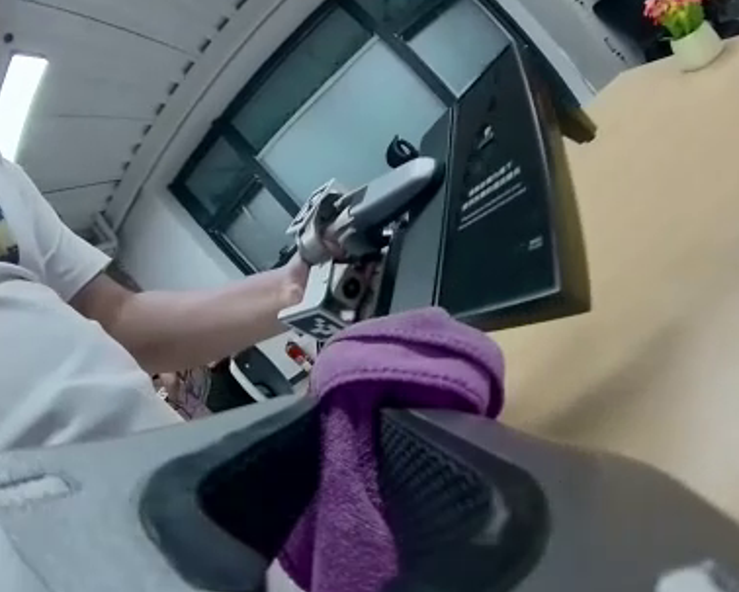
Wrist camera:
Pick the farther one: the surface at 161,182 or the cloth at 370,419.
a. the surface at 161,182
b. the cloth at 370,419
a
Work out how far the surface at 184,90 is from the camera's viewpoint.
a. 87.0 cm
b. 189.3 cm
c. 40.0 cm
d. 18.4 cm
b
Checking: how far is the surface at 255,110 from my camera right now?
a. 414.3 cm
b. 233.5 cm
b
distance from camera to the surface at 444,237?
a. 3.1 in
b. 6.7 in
b
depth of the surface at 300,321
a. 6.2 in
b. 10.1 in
b
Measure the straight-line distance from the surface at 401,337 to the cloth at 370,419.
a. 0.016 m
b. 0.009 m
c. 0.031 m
c
